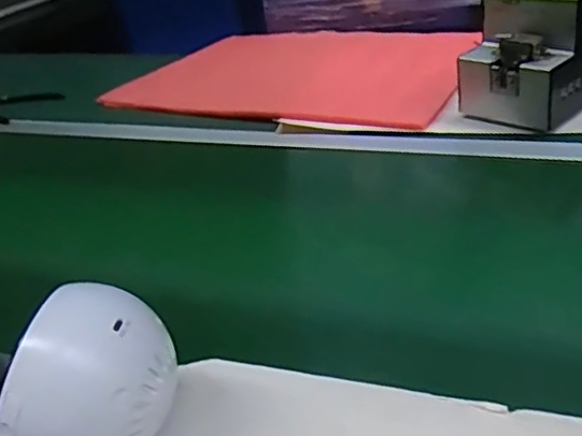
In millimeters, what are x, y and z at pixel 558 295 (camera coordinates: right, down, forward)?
(524, 153, 1261)

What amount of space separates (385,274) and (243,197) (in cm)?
35.3

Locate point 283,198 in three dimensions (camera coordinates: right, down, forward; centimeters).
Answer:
(-1.6, -4.3, 139.0)

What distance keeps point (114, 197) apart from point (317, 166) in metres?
0.412

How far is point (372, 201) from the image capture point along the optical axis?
1368 millimetres

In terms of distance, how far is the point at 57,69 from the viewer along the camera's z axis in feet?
3.532

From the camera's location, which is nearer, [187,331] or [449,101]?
[449,101]

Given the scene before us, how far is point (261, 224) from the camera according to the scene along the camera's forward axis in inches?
55.96

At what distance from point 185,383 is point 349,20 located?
2.902 feet

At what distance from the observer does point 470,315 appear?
4.484 ft

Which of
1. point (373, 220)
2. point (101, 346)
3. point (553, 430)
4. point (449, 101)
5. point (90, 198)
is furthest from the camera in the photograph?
point (373, 220)

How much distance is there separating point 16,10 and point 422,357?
1.705m

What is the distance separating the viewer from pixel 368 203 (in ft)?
4.501

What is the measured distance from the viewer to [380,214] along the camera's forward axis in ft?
4.518

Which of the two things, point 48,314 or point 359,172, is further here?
point 359,172

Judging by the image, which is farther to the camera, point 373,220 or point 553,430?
point 373,220

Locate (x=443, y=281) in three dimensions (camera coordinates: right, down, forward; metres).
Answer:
(0.328, 0.137, 1.388)

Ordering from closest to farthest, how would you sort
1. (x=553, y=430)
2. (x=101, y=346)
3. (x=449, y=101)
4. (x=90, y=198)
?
(x=101, y=346) → (x=553, y=430) → (x=449, y=101) → (x=90, y=198)

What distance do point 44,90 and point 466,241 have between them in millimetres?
852

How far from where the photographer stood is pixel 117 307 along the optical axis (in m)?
0.366

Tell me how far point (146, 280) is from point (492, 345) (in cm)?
74.1

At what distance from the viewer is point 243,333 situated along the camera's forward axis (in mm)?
1490

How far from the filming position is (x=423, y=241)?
1.374 metres
